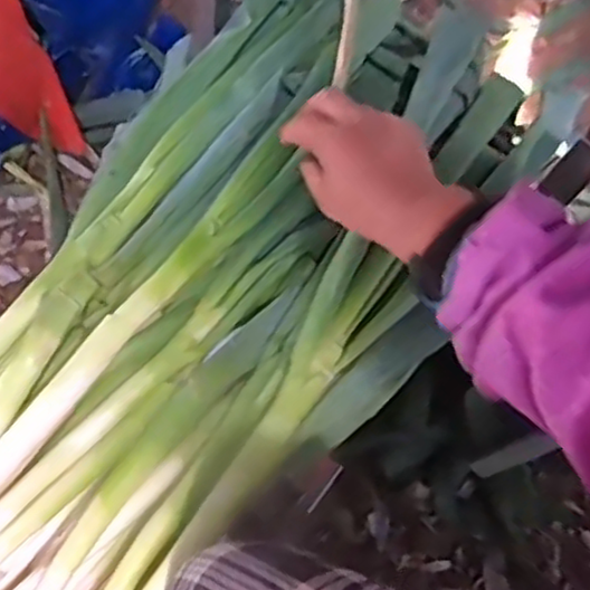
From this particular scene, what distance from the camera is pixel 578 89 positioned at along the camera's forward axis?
1.246 metres

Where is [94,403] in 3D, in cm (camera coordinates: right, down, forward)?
(-16.2, 8.8, 56.5)

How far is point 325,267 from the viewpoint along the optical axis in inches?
23.24

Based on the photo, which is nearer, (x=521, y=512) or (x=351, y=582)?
(x=351, y=582)

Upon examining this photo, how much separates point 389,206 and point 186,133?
0.673ft

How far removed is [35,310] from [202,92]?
0.755ft

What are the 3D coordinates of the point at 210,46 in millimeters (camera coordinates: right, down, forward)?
(-74, -206, 627)

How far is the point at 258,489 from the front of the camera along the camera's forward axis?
54.6cm

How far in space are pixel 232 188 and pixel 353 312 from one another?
0.133 meters

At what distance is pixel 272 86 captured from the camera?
60.0 cm

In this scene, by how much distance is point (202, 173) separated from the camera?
58.3cm

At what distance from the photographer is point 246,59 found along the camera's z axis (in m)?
0.623

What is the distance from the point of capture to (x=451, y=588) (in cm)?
85.4

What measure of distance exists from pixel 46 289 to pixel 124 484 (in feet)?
0.547

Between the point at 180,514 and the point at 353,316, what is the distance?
202 millimetres

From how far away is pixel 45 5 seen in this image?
1058 mm

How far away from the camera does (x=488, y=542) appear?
884 millimetres

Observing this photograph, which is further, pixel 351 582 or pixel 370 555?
pixel 370 555

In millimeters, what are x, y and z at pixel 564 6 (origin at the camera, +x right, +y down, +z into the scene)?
(409, -447, 1290)
